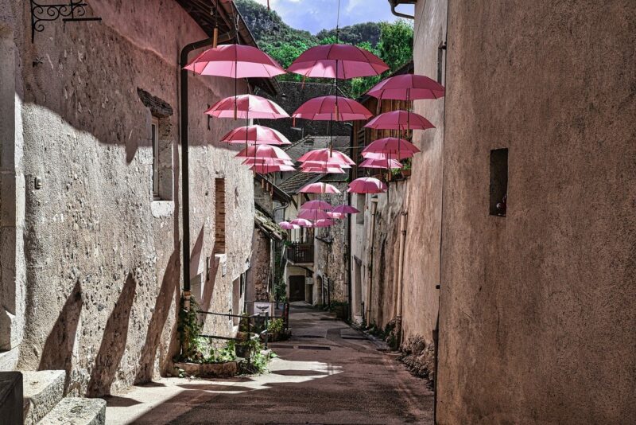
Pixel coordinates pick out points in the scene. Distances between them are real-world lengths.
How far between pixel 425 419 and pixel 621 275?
15.2 ft

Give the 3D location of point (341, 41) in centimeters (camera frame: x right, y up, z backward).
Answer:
(249, 1809, -6888)

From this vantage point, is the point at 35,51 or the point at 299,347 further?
the point at 299,347

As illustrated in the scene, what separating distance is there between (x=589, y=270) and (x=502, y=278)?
1455mm

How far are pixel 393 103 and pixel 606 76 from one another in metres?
14.1

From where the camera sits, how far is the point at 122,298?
6918 mm

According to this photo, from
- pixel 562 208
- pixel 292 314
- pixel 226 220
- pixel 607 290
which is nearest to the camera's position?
pixel 607 290

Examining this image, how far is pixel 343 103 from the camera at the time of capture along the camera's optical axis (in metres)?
10.4

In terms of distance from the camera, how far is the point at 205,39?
1060cm

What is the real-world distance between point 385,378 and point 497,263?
595 cm

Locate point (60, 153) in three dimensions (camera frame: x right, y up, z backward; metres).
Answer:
(-2.04, 0.47, -5.16)

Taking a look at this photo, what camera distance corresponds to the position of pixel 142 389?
739 cm

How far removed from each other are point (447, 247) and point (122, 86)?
382 centimetres

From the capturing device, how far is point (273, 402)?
7.25 m

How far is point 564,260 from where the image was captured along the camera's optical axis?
3.41m

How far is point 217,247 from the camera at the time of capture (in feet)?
43.2

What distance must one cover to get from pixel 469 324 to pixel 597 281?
2.58m

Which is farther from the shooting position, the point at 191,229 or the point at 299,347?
the point at 299,347

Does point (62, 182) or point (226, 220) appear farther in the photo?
point (226, 220)

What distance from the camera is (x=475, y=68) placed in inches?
213

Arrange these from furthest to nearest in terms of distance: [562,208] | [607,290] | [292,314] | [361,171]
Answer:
[292,314] → [361,171] → [562,208] → [607,290]

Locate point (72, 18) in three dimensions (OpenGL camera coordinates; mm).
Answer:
(-1960, 1547, -5188)

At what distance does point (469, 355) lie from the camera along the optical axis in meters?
5.53
